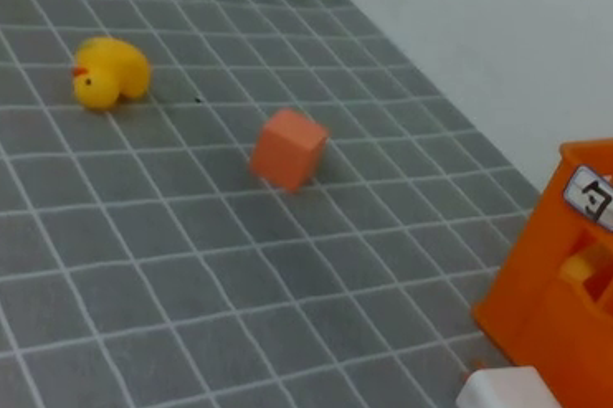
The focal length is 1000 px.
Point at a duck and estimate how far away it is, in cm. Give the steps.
Pixel: (114, 70)
Edges: (73, 73), (151, 73)
Size in the image = 151 - 73 = 78 px
True size ≈ 5.1 cm
Depth = focal length · true size / size in the image = 1000 · 5.1 / 78 = 65.4 cm
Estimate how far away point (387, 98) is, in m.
0.789
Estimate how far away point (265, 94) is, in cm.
72.5
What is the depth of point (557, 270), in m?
0.556
